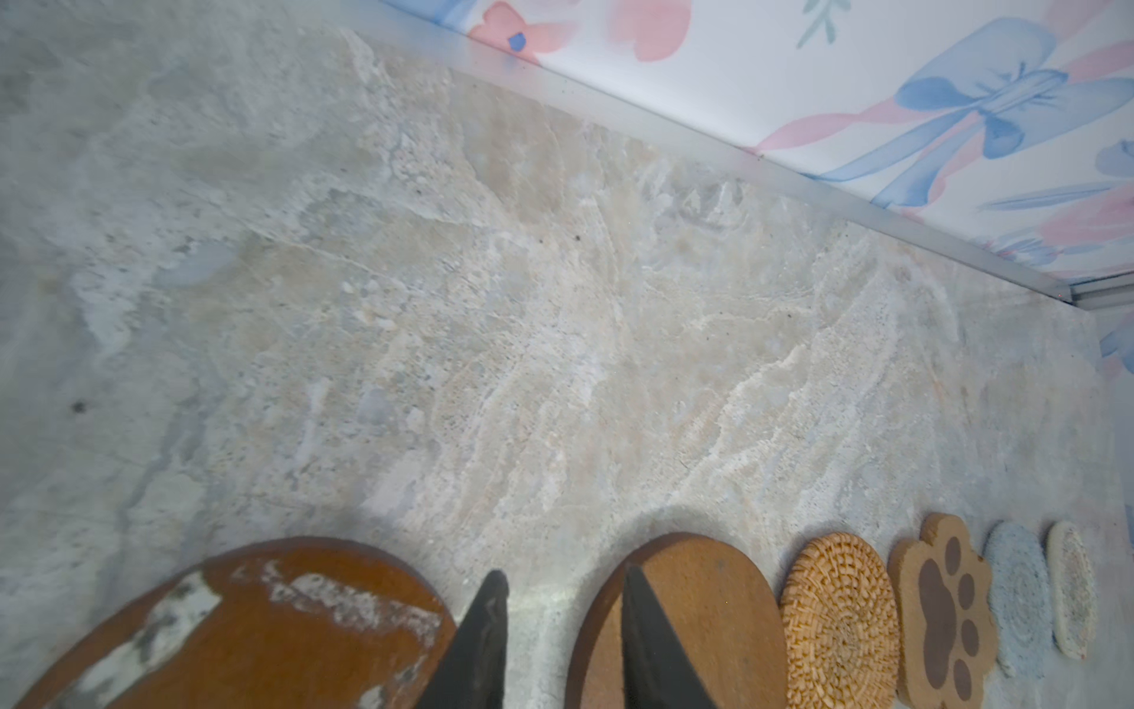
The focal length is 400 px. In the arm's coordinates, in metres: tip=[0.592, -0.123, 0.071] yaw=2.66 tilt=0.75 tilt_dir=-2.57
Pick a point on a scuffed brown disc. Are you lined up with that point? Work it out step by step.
Scuffed brown disc: at (305, 621)
Going straight down, the gripper lands at: (493, 542)
Gap right in the picture: about -0.055 m
Gap up in the picture: about -0.011 m
Picture right, in the arm's axes = (cos(yaw), sin(yaw)) = (cos(2.66), sin(2.66)) = (-0.886, 0.463)
Picture up, in the arm's axes = (-sin(yaw), cos(yaw)) = (-0.463, -0.886)
Move = gap right * picture right + gap up * picture up = -0.055 * (-0.886, 0.463) + (-0.011) * (-0.463, -0.886) = (0.054, -0.016) m
New position = tip + move = (0.592, -0.123) + (0.054, -0.016) = (0.646, -0.139) m
Length of the move = sqrt(0.054^2 + (-0.016)^2) = 0.056 m
Lined up (within 0.02 m)? 0.056 >= 0.02, so no
